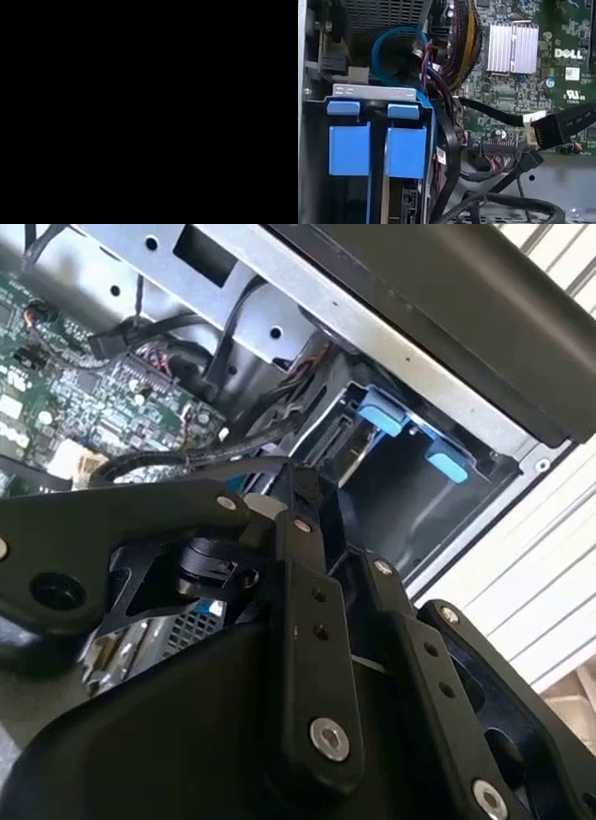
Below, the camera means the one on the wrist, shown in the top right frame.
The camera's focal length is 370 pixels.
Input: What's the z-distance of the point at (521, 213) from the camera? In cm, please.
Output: 35.5 centimetres
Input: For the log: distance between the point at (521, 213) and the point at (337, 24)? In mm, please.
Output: 246 millimetres
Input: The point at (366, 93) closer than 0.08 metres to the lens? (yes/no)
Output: no
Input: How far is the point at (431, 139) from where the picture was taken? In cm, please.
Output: 19.5 centimetres
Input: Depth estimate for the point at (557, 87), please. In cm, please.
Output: 35.2 centimetres
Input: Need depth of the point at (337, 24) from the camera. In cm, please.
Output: 21.6 centimetres
